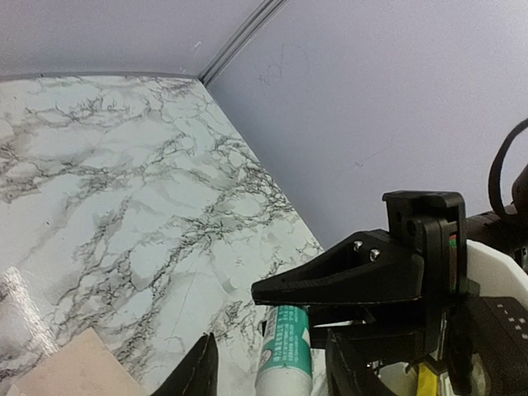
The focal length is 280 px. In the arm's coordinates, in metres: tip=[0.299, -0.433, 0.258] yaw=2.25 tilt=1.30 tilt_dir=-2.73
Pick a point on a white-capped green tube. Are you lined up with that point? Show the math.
White-capped green tube: at (285, 366)
Spot straight below the gripper: (272, 348)
Error right in the image ≈ -0.002 m
Error up in the image ≈ -0.009 m
Image right, in the arm's axes = (cos(yaw), sin(yaw)) = (cos(2.25), sin(2.25)) = (-0.628, 0.778)
Image up, in the arm's axes = (-sin(yaw), cos(yaw)) = (-0.778, -0.628)
Move = error right × image right + error up × image up = -0.002 × (-0.628, 0.778) + (-0.009) × (-0.778, -0.628) = (0.008, 0.004) m
Target = tip + move = (0.299, -0.433) + (0.008, 0.004) = (0.307, -0.429) m
Length of the move = √(0.008² + 0.004²) = 0.009 m
Lined up (within 0.02 m)? 0.009 < 0.02, so yes
